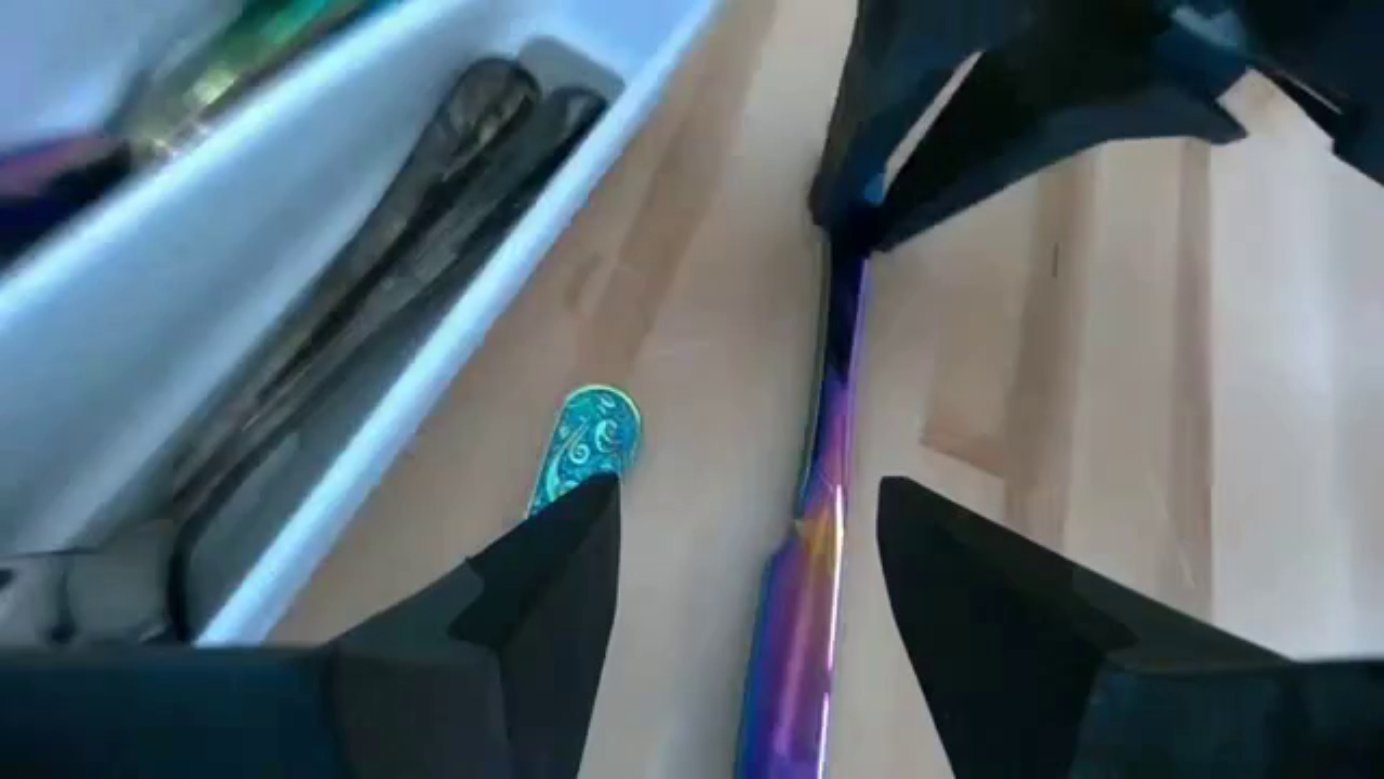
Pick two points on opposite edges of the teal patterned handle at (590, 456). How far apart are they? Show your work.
Physical size ≈ 1.8 cm
Opposite edges: (548, 442), (628, 469)
Size in the image = √((628 - 548)² + (469 - 442)²) = 84 px
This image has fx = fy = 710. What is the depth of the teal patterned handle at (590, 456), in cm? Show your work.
Depth = focal length · physical size / size in the image = 710 · 1.8 / 84 = 15.2 cm
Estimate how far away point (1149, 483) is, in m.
0.20
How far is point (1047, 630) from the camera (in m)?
0.07
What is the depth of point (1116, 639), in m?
0.06
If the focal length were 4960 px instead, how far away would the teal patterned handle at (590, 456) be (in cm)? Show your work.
Depth = focal length · physical size / size in the image = 4960 · 1.8 / 84 = 106.3 cm
